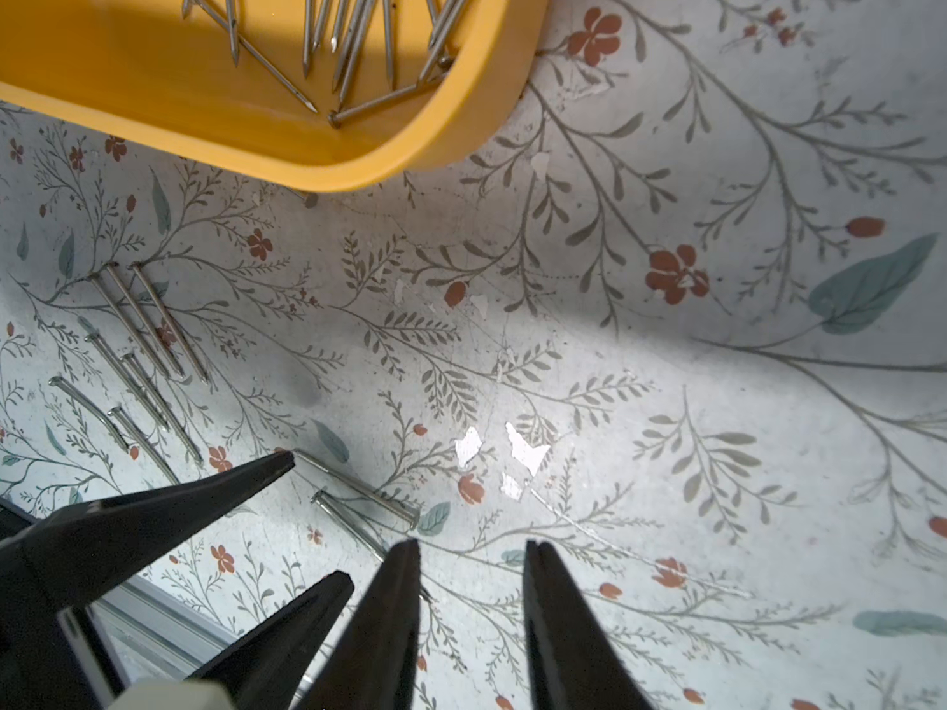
### How far left/right must the TCP travel to sit in line with the smooth mustard-yellow plastic tub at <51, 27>, in metres? Use a full sentence.
Compared with the fingertips, the smooth mustard-yellow plastic tub sits off to the side by 0.193 metres to the left.

### How far left/right must the TCP travel to sit in line with the nail at <59, 382>, in metres? Use a full sentence.
Compared with the fingertips, the nail at <59, 382> sits off to the side by 0.288 metres to the left.

### Tool tip moves 0.09 metres along its heading. Still short of the smooth mustard-yellow plastic tub afterwards? Return a boolean.
true

### Ignoring left-right and up-down, how far ahead of the fingers along the gripper's pointing direction is the nail at <59, 382>, in metres? Use a full sentence.
The forward distance from the fingertips along the gripper's axis to the nail at <59, 382> is 0.179 metres.

### Gripper vs the smooth mustard-yellow plastic tub in the camera picture: move up or move down to point straight at it? Use a full sentence.
For pointing at the smooth mustard-yellow plastic tub, the required shift in the wrist image is up.

